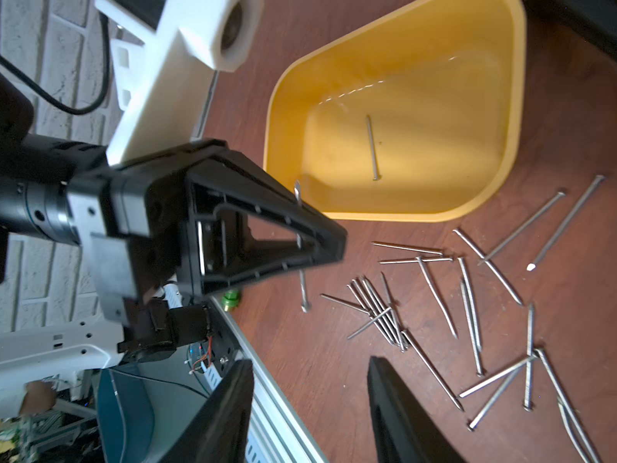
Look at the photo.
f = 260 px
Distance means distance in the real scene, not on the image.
Going straight from point (121, 262) to point (135, 201) covers 2.8 cm.
Going straight from point (306, 154) to point (435, 286) covers 21.4 cm.
Going straight from point (577, 426) to point (462, 130) covers 21.8 cm.
In the comparison between point (577, 426) and point (135, 201), the closer to the camera is point (135, 201).
From the camera's viewpoint, the closer of point (121, 262) and point (277, 371) is point (121, 262).
Behind point (462, 130), at a greater camera distance, sits point (306, 154), by 11.5 cm.
The distance from the camera to point (435, 286) is 24.0 cm.
